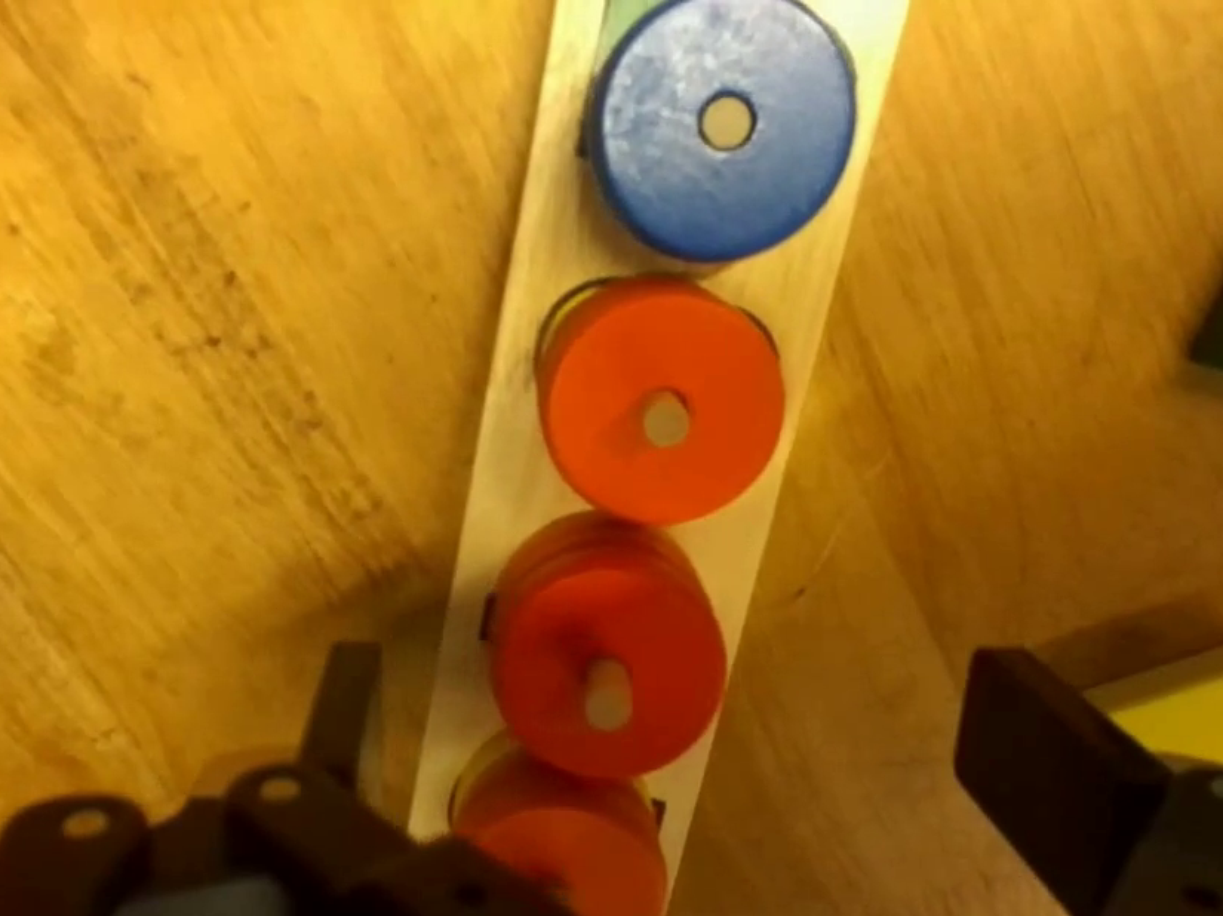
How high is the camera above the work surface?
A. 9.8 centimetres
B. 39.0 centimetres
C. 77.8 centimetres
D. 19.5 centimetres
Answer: D. 19.5 centimetres
